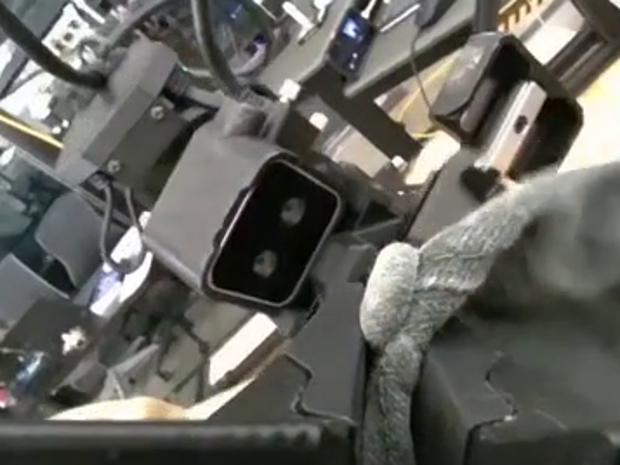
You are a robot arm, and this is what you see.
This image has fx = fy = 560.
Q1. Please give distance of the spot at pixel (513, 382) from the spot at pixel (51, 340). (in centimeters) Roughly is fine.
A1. 268 cm.

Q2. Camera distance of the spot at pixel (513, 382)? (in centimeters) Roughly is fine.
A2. 7 cm.

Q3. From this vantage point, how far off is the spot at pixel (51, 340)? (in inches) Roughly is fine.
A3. 97 in.

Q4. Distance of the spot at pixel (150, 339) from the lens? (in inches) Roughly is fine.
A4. 126 in.

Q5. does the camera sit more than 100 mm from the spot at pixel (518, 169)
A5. Yes.

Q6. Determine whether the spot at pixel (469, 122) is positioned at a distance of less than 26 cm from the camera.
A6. Yes.

